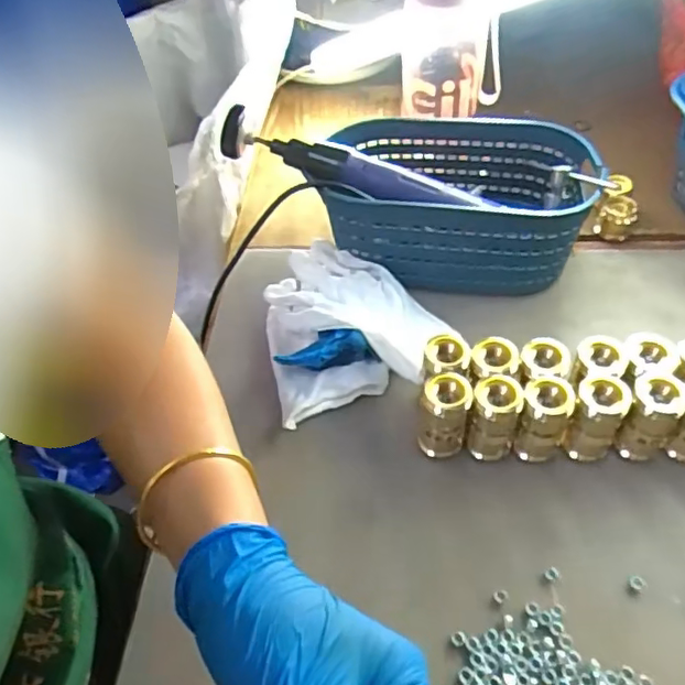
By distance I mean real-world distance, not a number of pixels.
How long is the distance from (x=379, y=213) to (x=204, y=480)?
27.4cm

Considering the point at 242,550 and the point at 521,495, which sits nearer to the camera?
the point at 242,550

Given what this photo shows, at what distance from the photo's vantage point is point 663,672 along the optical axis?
1.148ft

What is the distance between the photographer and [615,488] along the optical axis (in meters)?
0.424

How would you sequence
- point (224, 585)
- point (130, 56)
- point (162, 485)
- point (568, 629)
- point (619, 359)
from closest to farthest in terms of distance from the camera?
point (224, 585), point (162, 485), point (568, 629), point (619, 359), point (130, 56)

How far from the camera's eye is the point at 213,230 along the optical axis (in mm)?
624

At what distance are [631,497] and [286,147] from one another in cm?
38.0

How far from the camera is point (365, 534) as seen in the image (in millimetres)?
401

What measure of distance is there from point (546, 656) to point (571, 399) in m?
0.150

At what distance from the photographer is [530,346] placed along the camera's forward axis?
16.82 inches

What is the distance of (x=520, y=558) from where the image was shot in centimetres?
39.4

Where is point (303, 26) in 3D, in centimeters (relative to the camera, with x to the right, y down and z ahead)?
(-4.6, -37.5, 74.6)

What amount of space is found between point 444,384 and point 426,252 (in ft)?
0.461

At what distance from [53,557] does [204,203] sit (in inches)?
13.58

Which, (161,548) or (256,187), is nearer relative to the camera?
(161,548)

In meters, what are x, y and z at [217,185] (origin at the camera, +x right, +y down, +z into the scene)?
(-0.117, -0.147, 0.588)

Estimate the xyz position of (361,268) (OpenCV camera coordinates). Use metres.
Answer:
(0.016, -0.062, 0.526)

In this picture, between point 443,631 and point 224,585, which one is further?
point 443,631

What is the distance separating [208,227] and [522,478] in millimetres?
379

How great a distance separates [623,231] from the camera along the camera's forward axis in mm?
571

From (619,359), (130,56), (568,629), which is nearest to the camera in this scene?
(568,629)

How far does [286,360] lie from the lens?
1.559 ft

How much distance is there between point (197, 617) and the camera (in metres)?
0.268
